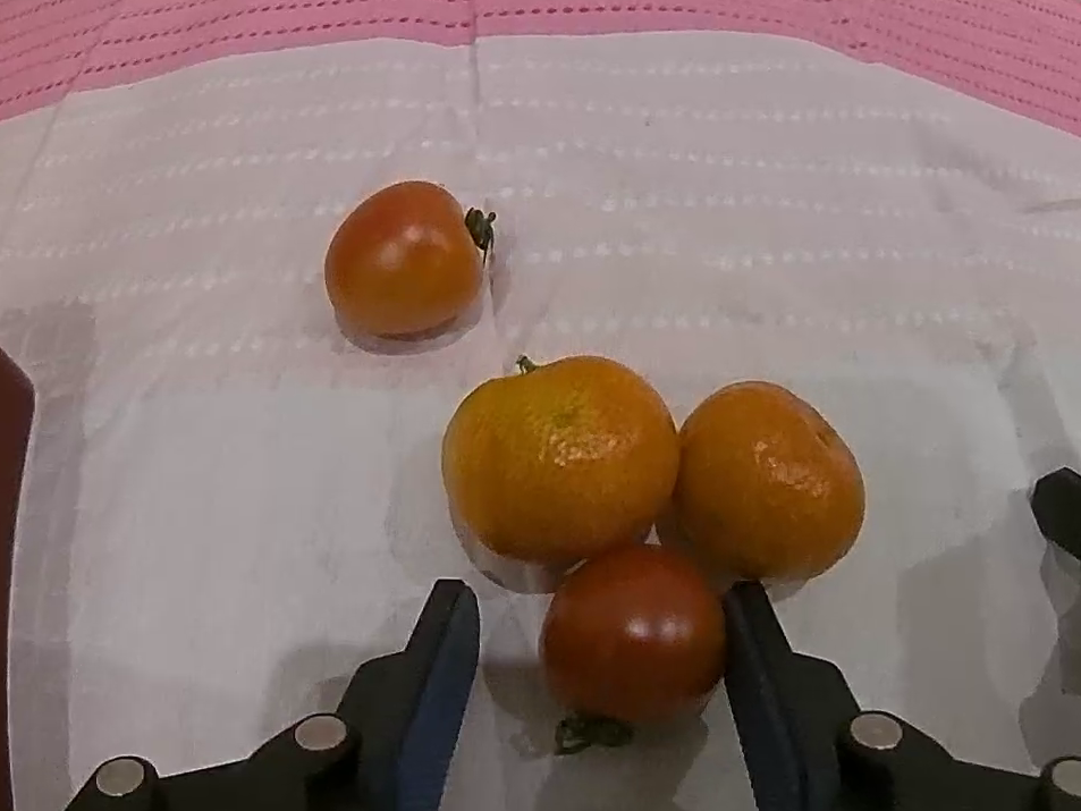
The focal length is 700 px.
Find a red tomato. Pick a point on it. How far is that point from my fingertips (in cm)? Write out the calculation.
Where the fingertips would meet: pixel (598, 603), depth ~ 13.1 cm
Red tomato: pixel (406, 261), depth ~ 13.1 cm
Forward = object depth - fingertip depth = 13.1 - 13.1 = 0.0 cm
Right of the fingertips ~ -3.7 cm
Down from the fingertips ~ -6.6 cm
Total distance = sqrt(forward**2 + right**2 + down**2) = sqrt(0.0**2 + (-3.7)**2 + (-6.6)**2) = 7.6 cm
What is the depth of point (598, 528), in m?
0.104
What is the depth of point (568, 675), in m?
0.103
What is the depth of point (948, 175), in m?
0.191
